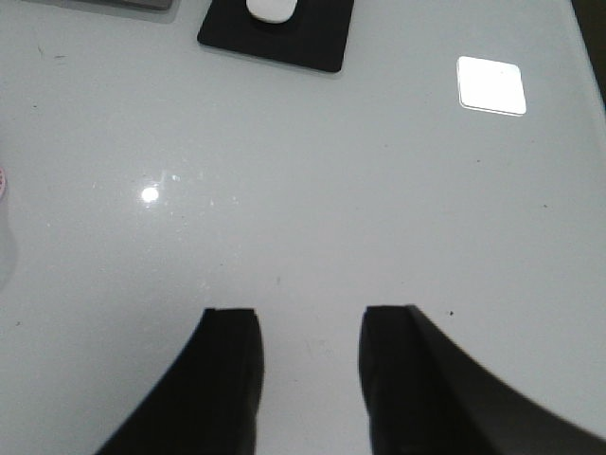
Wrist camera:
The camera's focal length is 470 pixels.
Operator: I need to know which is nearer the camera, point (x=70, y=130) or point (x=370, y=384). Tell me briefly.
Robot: Of point (x=70, y=130) and point (x=370, y=384), the lower depth value goes to point (x=370, y=384).
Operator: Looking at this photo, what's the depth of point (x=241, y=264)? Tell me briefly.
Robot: From where the picture was taken, point (x=241, y=264) is about 39.9 centimetres away.
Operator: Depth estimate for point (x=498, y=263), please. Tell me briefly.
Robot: The camera sees point (x=498, y=263) at a depth of 42.9 centimetres.
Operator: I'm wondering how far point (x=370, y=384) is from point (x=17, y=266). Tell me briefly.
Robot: Going straight from point (x=17, y=266) to point (x=370, y=384) covers 36.7 centimetres.
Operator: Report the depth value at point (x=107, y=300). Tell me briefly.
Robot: From the lens, point (x=107, y=300) is about 37.2 centimetres away.
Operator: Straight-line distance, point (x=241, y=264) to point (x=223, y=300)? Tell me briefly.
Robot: The real-world distance between point (x=241, y=264) and point (x=223, y=300) is approximately 3.4 centimetres.
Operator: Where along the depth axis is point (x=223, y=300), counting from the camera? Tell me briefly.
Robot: In camera coordinates, point (x=223, y=300) has a depth of 38.2 centimetres.
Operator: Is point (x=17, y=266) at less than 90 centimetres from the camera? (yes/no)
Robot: Yes
